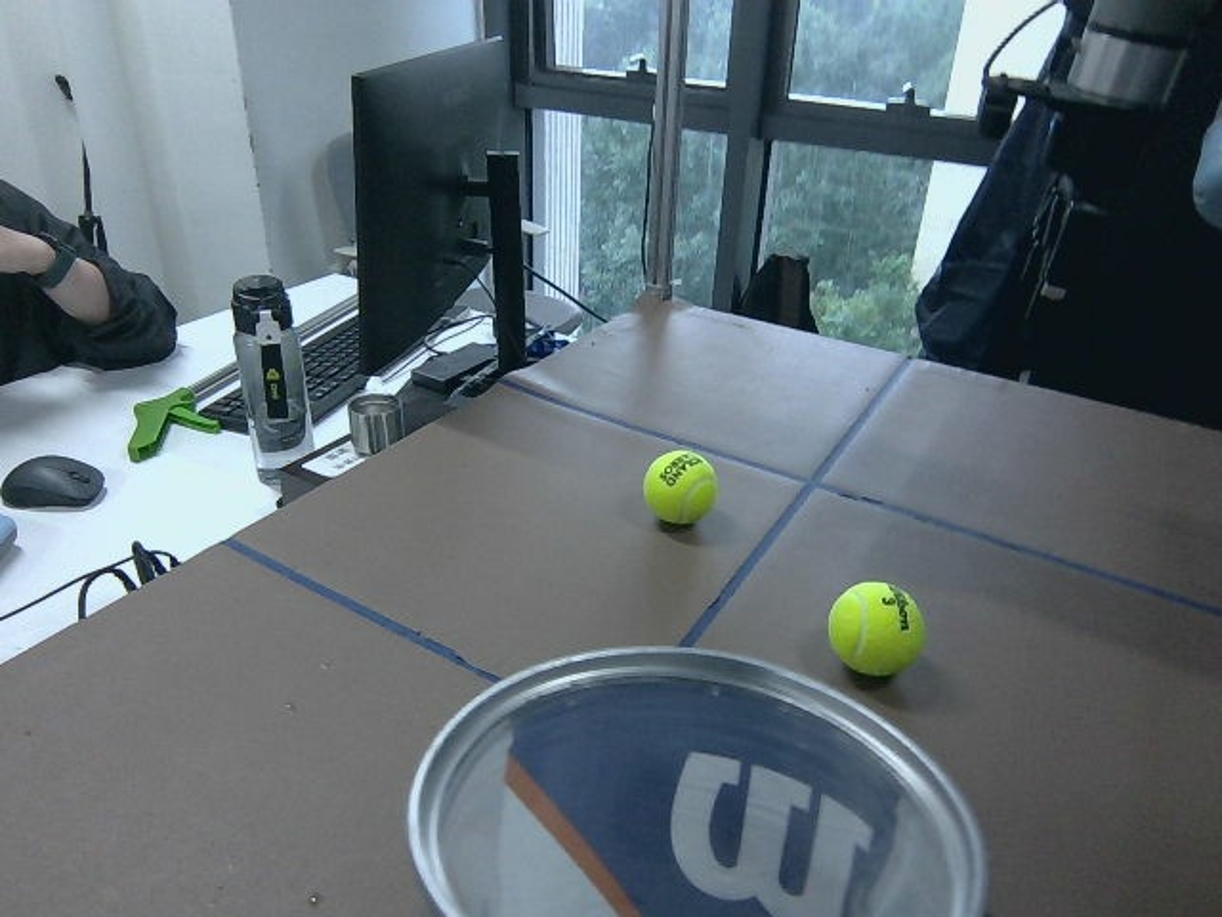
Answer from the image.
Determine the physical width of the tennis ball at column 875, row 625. 6.7 cm
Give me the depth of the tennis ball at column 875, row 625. 63.1 cm
